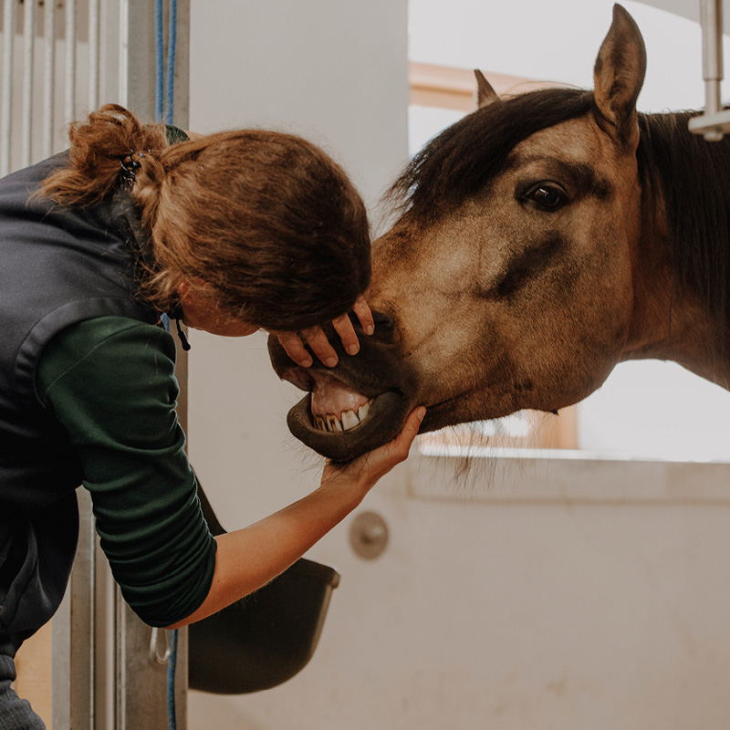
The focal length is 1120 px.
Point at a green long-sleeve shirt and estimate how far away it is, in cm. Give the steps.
Pixel: (132, 459)
Edge pixels: (91, 319), (179, 618)
Apparent span = √((179 - 91)² + (618 - 319)²) = 312 px
Physical span ≈ 26.8 cm
Distance from the camera = focal length × physical span / apparent span = 1120 × 26.8 / 312 = 96.2 cm
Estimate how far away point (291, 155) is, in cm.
96.9
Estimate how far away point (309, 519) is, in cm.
110.8
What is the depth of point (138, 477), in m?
0.959
